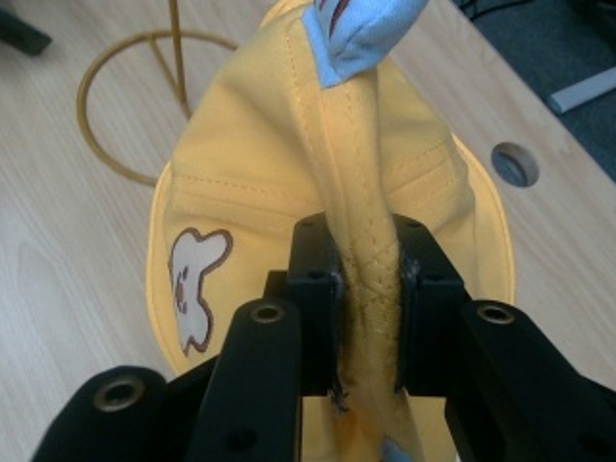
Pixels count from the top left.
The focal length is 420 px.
Measured from the camera, the spot at pixel 64,235 sits behind the spot at pixel 230,282 by 16.0 cm.
Straight-line distance, the spot at pixel 472,64 to the spot at pixel 124,353: 41.7 cm.
When the spot at pixel 453,79 and the spot at pixel 126,262 are compared by camera distance, the farther is the spot at pixel 453,79.
Of the spot at pixel 124,353 and the spot at pixel 106,129, the camera is closer to the spot at pixel 124,353.
In this image, the depth of the spot at pixel 472,64 is roughly 43.2 cm.
